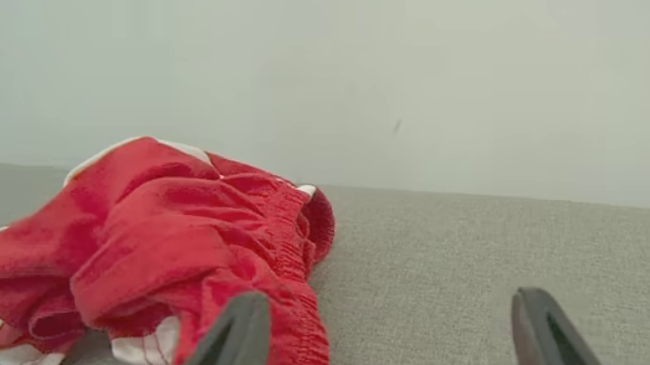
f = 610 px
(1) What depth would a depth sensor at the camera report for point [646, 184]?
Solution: 57.7 centimetres
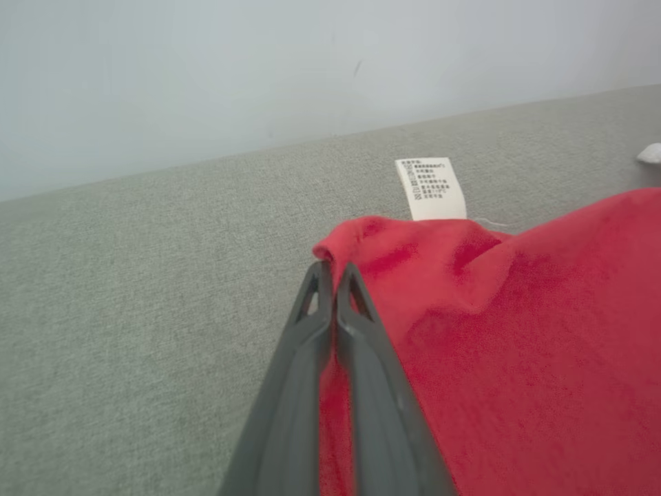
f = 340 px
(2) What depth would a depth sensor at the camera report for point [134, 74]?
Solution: 33.8 centimetres
